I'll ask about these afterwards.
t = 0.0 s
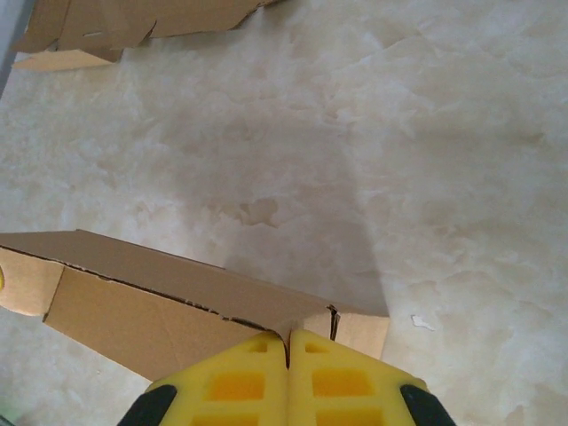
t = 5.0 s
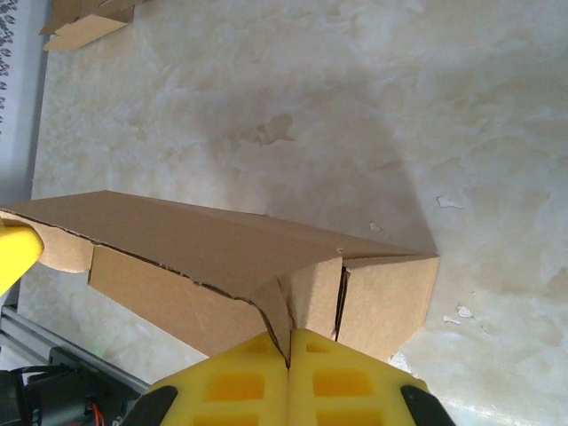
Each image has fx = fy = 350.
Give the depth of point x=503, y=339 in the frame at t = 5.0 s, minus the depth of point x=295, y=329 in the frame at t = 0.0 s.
120 millimeters
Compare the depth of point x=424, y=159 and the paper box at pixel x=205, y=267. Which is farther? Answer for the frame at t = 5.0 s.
point x=424, y=159
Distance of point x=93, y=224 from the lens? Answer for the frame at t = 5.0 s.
about 135 millimeters
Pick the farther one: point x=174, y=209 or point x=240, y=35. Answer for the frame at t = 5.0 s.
point x=240, y=35
